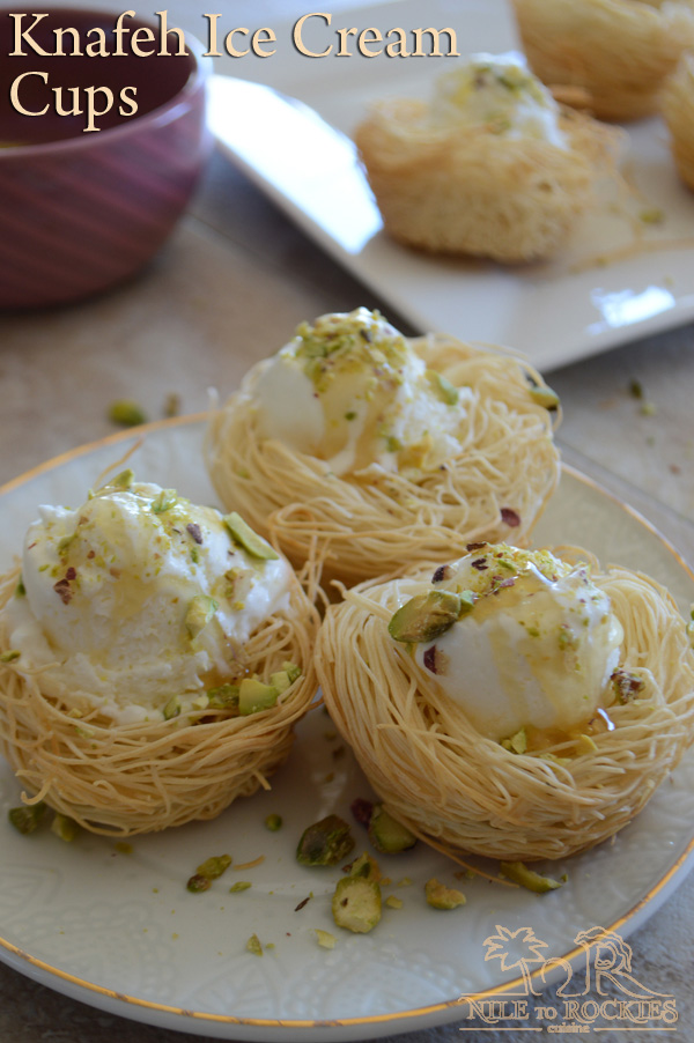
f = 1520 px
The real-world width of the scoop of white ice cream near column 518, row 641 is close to 0.038 metres.
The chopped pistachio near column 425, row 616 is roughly 0.009 metres across.
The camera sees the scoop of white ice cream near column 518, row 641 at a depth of 0.283 metres.
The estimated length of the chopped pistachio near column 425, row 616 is 0.015 metres.
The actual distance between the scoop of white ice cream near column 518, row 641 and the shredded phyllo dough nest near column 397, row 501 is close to 0.076 metres.
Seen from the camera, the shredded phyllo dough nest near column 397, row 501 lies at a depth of 0.351 metres.
